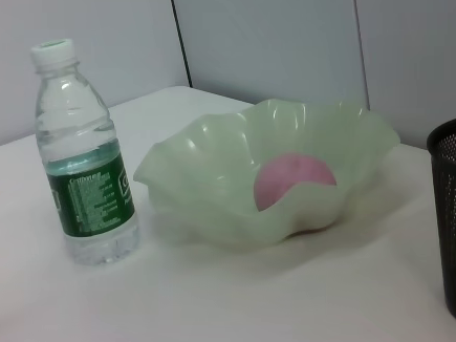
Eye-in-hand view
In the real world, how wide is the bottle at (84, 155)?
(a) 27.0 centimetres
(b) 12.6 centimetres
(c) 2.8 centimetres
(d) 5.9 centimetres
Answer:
(d)
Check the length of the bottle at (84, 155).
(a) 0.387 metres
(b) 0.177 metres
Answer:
(b)
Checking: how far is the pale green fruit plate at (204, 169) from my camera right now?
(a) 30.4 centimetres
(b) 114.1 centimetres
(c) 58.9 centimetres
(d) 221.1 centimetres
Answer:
(c)
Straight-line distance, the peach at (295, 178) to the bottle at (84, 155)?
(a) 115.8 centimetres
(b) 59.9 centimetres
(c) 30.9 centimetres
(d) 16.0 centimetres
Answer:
(d)
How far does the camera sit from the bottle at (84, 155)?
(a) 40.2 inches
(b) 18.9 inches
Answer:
(b)
